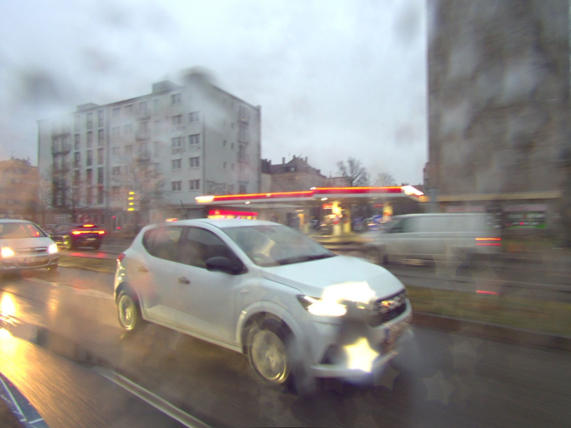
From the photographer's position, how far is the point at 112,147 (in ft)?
169

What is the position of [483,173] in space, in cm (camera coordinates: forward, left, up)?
(3682, -2058, 410)

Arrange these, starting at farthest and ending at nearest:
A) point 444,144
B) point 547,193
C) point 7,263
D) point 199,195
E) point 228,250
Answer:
point 199,195 → point 444,144 → point 547,193 → point 7,263 → point 228,250

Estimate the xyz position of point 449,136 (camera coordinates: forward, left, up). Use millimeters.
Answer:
(38362, -17823, 8192)

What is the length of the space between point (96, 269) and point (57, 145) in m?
58.0

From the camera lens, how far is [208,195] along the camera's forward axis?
145ft

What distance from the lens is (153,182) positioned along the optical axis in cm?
4787

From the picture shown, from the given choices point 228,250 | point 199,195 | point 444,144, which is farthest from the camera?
point 199,195

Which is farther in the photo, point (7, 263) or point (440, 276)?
point (440, 276)

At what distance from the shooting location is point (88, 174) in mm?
54791

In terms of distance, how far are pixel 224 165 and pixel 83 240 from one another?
2758cm

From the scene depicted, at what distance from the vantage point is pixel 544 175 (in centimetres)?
3436

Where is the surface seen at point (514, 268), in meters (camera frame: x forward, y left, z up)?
(11.54, -7.46, -1.73)

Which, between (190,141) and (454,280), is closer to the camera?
(454,280)

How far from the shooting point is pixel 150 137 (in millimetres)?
48057

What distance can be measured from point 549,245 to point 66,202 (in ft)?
203

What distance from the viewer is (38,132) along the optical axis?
6068cm

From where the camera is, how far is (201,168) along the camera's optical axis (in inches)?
1729

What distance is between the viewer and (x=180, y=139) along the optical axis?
45539 mm

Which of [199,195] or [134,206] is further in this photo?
[199,195]

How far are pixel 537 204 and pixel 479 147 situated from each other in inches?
303

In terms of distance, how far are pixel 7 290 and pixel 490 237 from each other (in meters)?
15.0

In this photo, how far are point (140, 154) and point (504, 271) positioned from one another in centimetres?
4726
